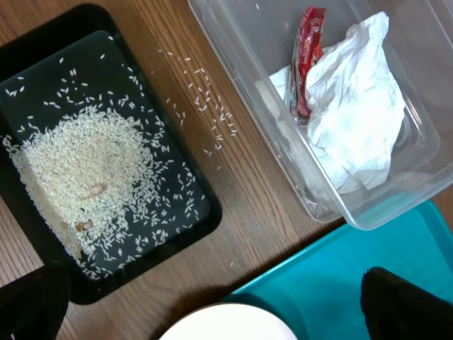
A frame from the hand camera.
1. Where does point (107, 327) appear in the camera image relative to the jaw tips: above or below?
below
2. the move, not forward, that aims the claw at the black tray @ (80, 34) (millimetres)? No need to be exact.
left: 154, up: 60
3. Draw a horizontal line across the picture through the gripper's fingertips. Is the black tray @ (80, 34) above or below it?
above
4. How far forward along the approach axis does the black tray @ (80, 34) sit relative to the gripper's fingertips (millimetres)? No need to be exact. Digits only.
302
